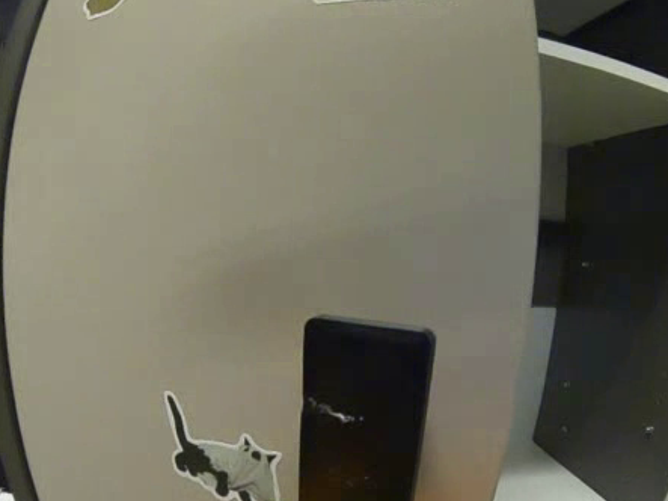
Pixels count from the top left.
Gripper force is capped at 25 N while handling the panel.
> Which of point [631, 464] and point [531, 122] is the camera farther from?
point [631, 464]
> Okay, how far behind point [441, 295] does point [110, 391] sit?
5.2 centimetres
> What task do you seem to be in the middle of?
I seem to be opening or closing a pale door or panel on a shelf unit, though the picture doesn't make this certain.
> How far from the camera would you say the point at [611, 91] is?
32.7 centimetres
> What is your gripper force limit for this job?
My gripper force limit is 25 N.
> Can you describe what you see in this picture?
A pale, smooth panel with a dark rectangular piece and a black-and-white cat sticker near the bottom fills most of the view, with a dark-sided shelf unit visible on the right.
